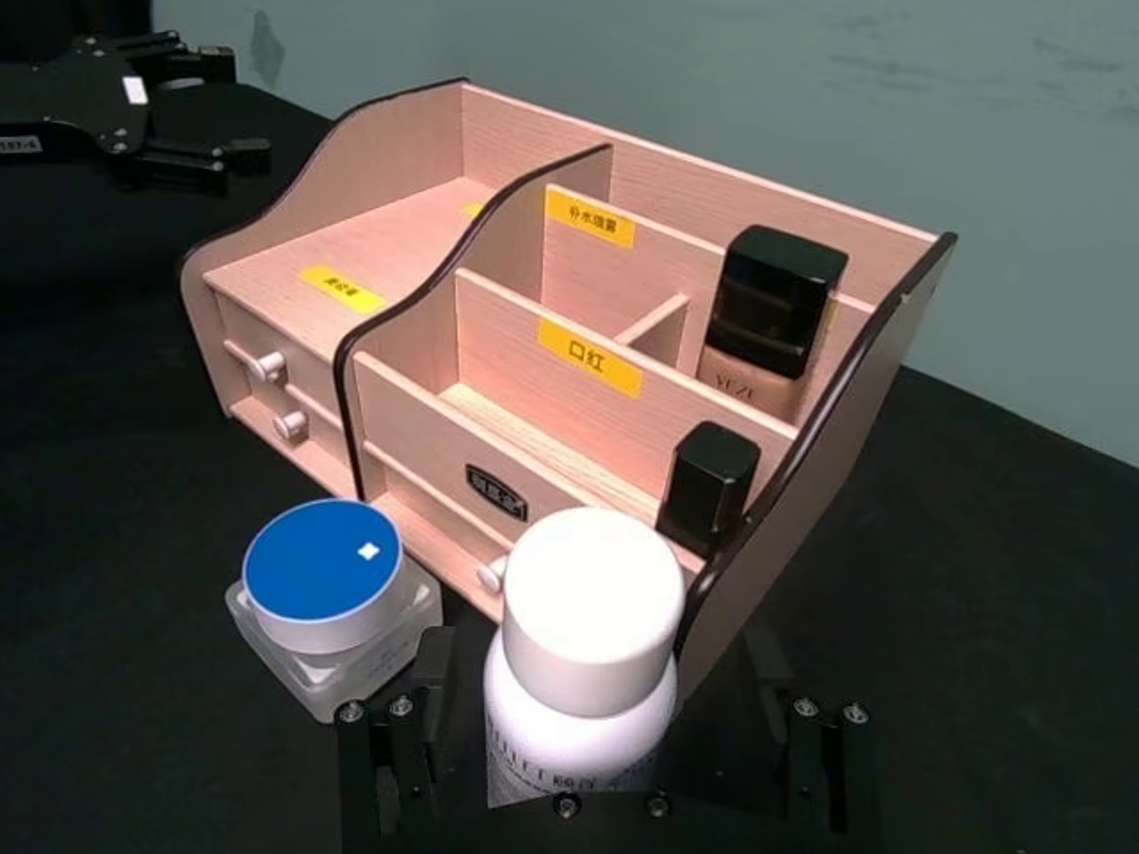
* **the round blue lid span across:** 0.051 m.
